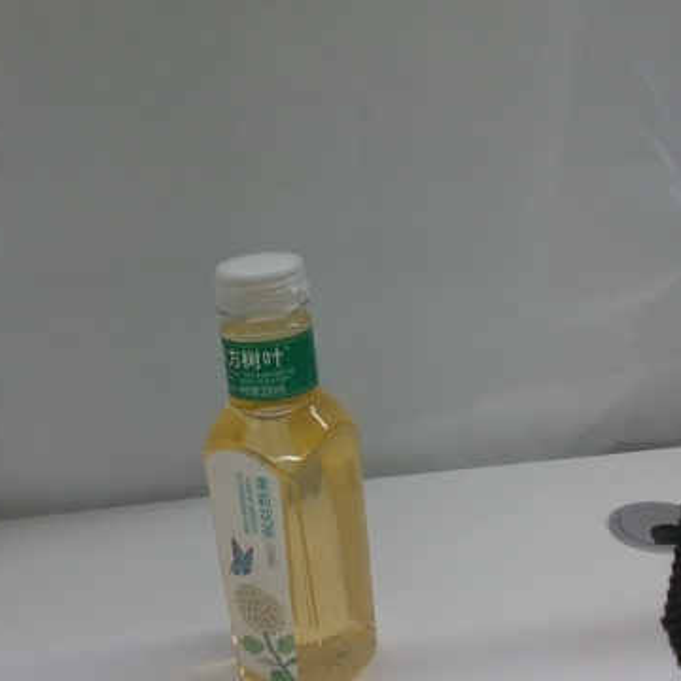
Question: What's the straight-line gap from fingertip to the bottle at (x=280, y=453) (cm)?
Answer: About 23.6 cm straight-line.

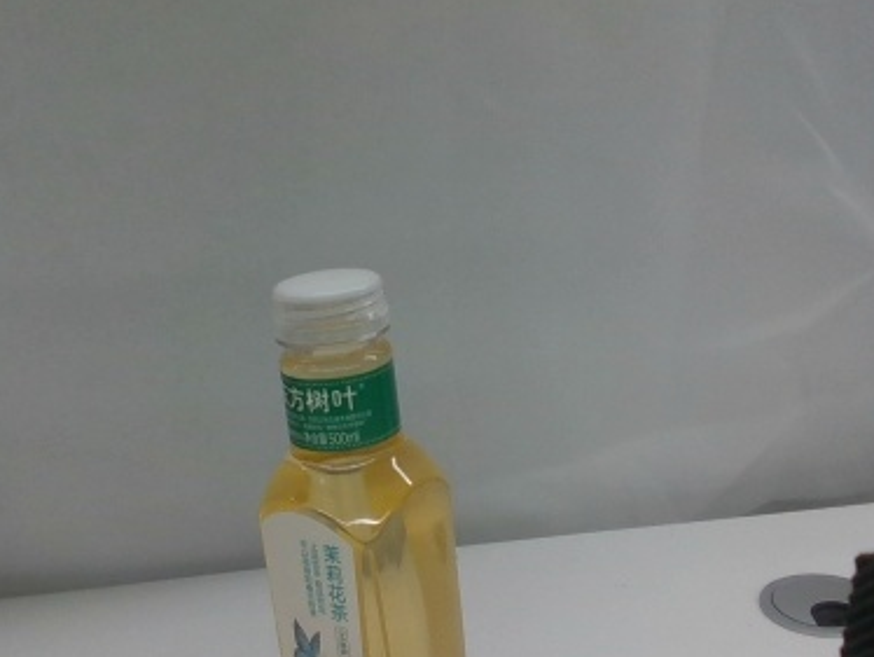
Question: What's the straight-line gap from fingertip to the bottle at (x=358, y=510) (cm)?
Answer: About 23.8 cm straight-line.

